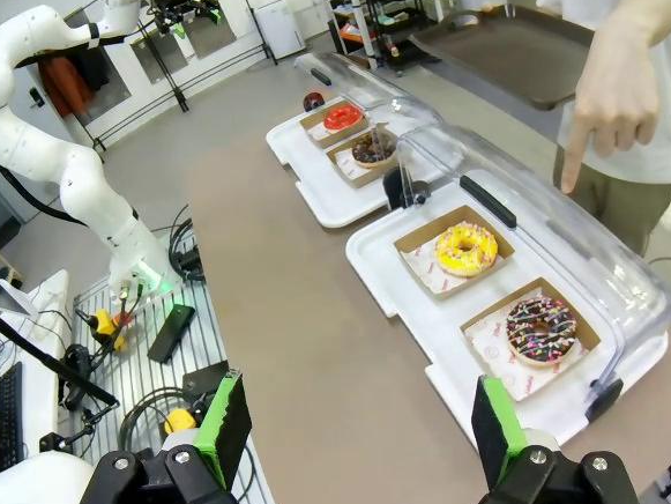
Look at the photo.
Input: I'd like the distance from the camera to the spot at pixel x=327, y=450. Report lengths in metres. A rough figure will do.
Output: It's about 0.50 m away.
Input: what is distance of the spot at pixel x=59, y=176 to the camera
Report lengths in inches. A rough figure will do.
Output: Roughly 31 in.
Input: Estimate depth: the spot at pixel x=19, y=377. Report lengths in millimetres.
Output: Maybe 885 mm.
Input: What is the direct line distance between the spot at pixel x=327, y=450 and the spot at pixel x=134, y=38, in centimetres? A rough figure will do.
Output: Best guess: 420 cm.
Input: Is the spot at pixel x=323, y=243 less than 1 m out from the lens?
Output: Yes.
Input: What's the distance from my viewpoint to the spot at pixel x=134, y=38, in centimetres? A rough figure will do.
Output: The camera is 339 cm from the spot at pixel x=134, y=38.
